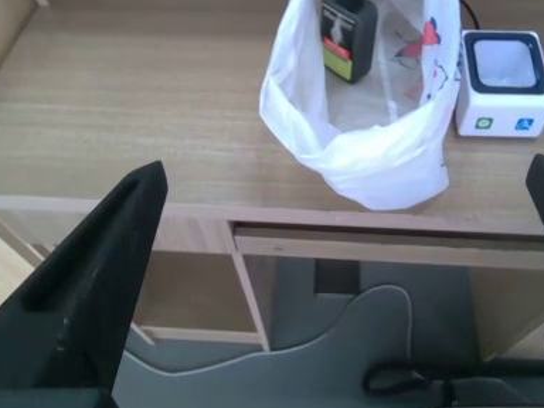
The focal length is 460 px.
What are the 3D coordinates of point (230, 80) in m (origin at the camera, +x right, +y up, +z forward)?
(-0.054, 0.157, 0.603)

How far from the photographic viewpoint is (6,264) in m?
0.797

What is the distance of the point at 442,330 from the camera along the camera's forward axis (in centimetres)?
112.0

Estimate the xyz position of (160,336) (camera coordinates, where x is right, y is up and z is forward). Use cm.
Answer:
(-25.8, -30.8, 111.8)

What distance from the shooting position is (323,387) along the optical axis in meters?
1.068

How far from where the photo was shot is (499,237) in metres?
0.561

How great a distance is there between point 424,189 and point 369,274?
2.571ft

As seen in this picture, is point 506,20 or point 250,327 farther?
point 250,327

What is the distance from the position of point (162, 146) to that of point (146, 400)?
0.750 m

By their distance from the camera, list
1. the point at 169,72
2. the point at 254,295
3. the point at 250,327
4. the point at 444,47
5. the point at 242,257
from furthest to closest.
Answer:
the point at 250,327 > the point at 254,295 > the point at 242,257 > the point at 169,72 > the point at 444,47

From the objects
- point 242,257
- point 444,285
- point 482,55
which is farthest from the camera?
point 444,285

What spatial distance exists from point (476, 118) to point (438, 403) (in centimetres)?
76.4

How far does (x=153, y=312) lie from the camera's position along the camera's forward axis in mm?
1065

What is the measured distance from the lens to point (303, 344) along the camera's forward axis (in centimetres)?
112.2

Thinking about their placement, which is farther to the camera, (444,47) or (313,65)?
(313,65)

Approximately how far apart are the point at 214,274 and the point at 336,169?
0.735m

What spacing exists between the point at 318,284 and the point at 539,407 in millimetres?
554

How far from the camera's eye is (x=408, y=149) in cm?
42.3

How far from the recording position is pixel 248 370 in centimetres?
109.9

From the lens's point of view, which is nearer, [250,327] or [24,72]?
[24,72]

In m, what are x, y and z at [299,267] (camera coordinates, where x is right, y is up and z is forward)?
(0.071, -0.166, 1.238)

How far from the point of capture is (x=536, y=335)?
2.716 ft

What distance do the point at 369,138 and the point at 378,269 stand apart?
2.796 ft
